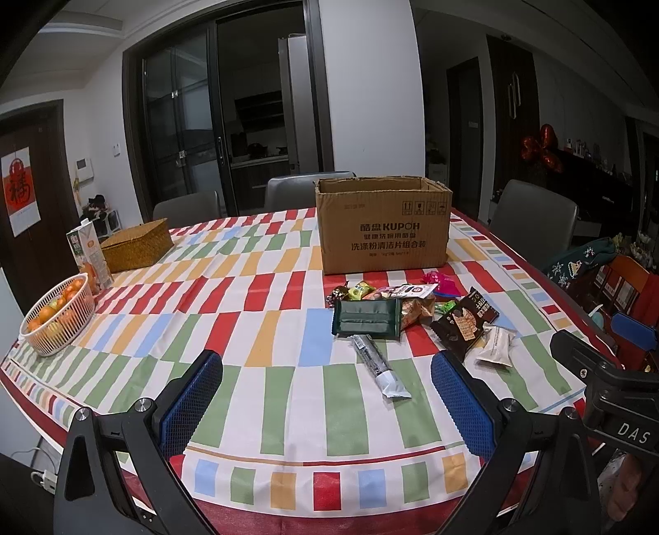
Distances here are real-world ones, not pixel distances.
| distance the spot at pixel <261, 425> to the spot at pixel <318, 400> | 0.067 m |
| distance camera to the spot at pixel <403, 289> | 0.332 m |
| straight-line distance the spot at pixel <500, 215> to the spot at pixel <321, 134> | 1.115 m |
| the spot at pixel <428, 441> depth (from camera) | 0.189 m |
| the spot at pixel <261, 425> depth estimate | 0.222 m |
